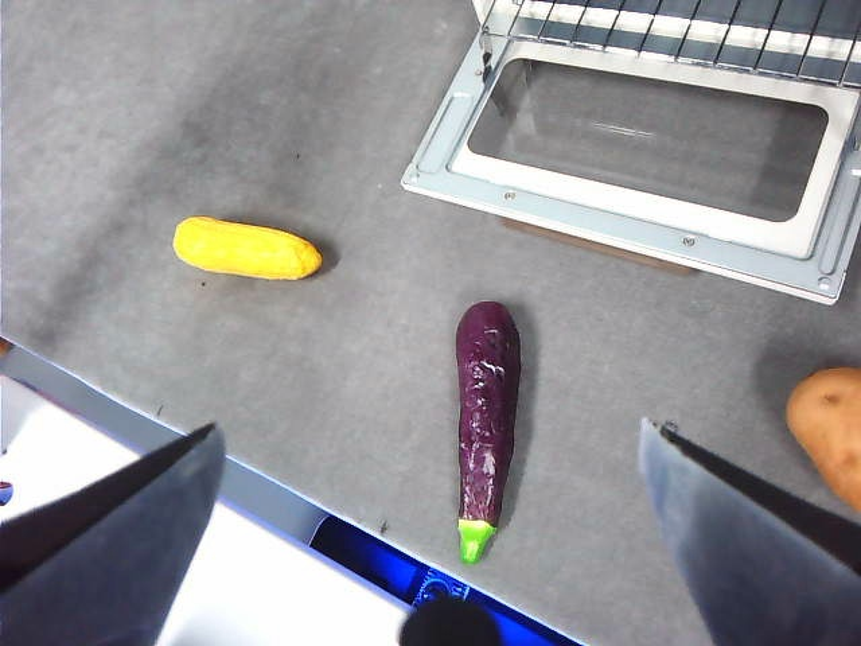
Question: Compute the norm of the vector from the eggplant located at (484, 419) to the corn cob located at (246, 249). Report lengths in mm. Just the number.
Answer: 236

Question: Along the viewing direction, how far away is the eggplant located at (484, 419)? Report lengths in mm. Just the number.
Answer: 387

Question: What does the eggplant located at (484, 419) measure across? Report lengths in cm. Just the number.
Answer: 3.6

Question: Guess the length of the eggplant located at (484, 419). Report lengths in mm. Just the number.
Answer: 158

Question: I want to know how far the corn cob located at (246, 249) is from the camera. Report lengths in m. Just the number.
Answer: 0.479

